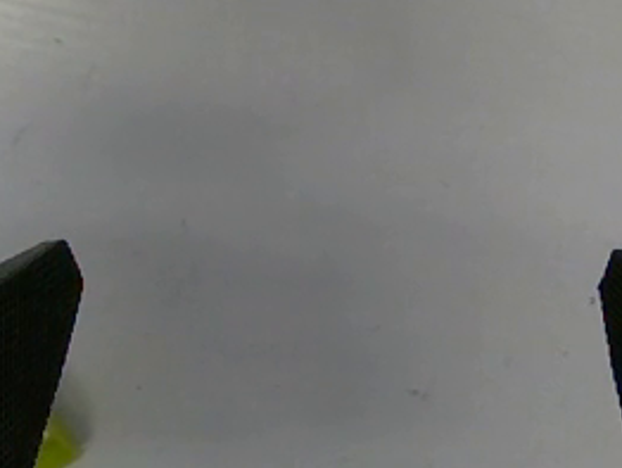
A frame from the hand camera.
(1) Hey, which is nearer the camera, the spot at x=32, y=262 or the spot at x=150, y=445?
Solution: The spot at x=32, y=262.
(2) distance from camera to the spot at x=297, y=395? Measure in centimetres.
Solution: About 32.6 centimeters.
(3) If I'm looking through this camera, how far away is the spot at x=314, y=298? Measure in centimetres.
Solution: About 32.1 centimeters.
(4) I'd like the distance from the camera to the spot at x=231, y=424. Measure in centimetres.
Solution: About 32.1 centimeters.
